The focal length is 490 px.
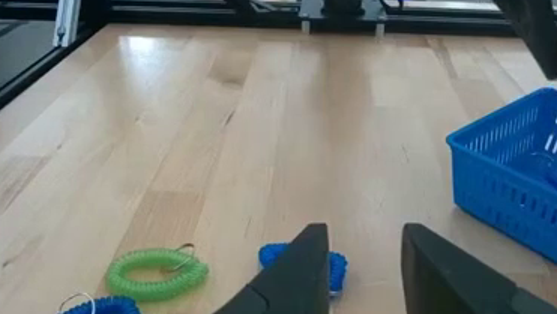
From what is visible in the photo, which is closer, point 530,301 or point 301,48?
point 530,301

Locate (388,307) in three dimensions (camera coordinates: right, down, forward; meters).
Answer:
(0.066, 0.090, 0.284)

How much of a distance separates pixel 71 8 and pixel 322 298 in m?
0.744

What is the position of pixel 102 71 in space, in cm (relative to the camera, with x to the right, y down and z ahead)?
(-21.4, -10.4, 61.7)

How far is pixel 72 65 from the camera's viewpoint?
633 millimetres

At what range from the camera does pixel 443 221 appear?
1.157ft

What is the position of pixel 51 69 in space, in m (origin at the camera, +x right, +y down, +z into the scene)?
(-0.278, -0.107, 0.623)

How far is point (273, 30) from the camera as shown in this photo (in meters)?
0.761

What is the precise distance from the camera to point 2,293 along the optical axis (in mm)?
298

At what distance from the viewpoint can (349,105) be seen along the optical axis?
1.714 ft

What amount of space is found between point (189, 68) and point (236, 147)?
0.214 meters

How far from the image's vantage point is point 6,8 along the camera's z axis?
81.7 cm

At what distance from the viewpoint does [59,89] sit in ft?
1.859

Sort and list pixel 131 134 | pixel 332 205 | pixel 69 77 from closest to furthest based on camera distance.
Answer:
pixel 332 205
pixel 131 134
pixel 69 77

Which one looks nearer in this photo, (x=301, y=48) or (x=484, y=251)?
(x=484, y=251)

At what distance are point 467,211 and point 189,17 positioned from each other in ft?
1.891

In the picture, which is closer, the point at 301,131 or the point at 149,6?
the point at 301,131

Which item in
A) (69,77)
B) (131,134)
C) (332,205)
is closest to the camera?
(332,205)

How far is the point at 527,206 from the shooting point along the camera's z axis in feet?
0.984

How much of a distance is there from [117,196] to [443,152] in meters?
0.283

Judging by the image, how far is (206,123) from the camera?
19.25 inches

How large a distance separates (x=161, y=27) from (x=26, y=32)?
195mm

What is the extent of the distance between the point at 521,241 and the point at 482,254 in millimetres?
27
